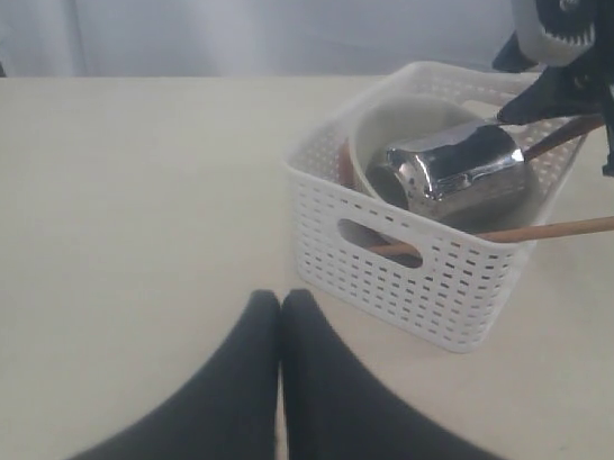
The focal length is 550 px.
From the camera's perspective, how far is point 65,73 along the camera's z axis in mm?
861

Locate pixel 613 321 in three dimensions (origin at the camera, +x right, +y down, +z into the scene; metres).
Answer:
(0.200, 0.059, 0.380)

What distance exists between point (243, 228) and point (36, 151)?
0.838 feet

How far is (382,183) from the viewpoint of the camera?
0.34 meters

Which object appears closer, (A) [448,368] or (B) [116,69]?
(A) [448,368]

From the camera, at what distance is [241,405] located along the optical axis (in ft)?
0.24

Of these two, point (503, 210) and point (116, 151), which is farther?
point (116, 151)

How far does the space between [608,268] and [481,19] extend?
64.1 cm

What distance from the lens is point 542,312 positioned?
0.38 m

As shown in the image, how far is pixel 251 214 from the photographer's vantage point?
1.557 ft

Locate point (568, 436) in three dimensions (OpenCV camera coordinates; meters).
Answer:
(0.138, 0.109, 0.309)

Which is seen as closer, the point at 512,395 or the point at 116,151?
the point at 512,395

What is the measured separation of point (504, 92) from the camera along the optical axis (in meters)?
0.45

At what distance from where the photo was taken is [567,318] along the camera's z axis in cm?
38.0

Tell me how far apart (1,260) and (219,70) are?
0.58 metres

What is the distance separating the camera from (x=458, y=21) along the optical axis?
927 millimetres

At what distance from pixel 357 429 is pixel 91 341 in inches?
12.88
